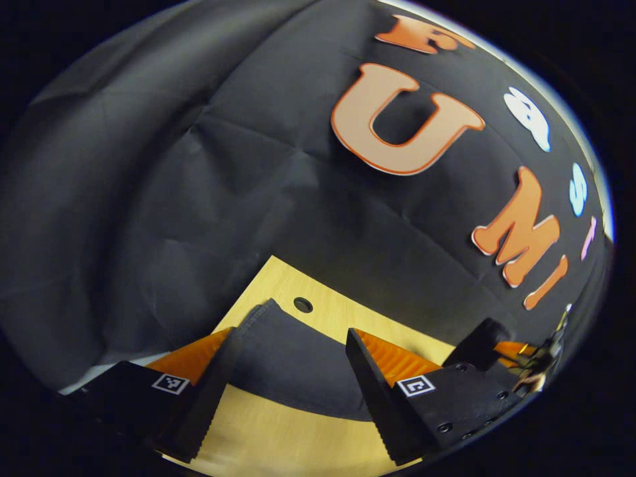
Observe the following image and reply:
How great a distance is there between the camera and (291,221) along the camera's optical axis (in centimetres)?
56.0

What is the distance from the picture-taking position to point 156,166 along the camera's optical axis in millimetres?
318

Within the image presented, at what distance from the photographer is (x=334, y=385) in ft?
0.978

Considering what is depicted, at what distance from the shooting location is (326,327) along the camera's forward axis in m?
0.466

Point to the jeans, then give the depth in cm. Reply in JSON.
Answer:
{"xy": [288, 358], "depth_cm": 31.2}

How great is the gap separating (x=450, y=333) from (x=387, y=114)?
0.842 meters

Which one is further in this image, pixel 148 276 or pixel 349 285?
pixel 349 285

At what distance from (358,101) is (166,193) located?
1.689 feet

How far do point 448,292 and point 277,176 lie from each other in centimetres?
62.7

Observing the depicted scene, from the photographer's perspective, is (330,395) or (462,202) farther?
(462,202)

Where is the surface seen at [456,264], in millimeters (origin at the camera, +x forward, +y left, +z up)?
(510, -401, -81)

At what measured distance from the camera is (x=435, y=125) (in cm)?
36.8

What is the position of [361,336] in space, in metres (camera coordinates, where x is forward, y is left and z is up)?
(0.131, -0.032, -0.077)

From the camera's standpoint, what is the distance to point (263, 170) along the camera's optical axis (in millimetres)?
471

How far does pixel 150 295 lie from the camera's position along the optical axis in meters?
0.447

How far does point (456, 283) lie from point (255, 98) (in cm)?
77.1

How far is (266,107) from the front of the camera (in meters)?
0.383

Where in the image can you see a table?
[282, 437]

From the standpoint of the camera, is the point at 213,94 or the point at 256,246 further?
the point at 256,246
